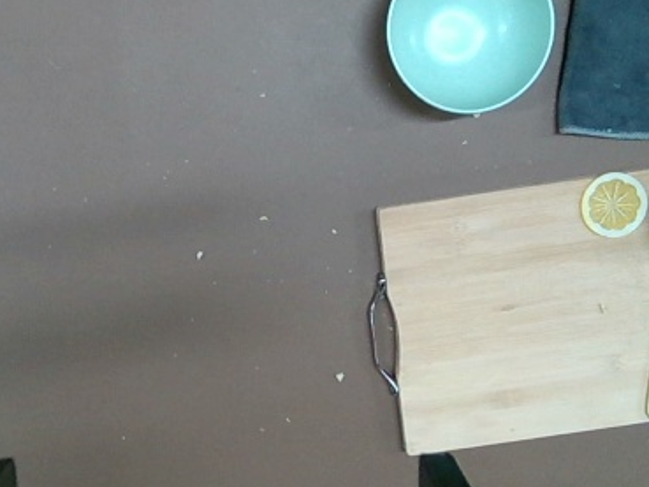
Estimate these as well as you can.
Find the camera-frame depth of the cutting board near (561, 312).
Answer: 63.1 cm
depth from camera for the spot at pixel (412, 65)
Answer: 56.7 cm
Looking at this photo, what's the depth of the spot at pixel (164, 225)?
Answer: 59.6 cm
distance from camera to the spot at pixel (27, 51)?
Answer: 55.7 cm
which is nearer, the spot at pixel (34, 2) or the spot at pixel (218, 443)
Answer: the spot at pixel (34, 2)
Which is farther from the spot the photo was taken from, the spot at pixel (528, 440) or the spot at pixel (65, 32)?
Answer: the spot at pixel (528, 440)
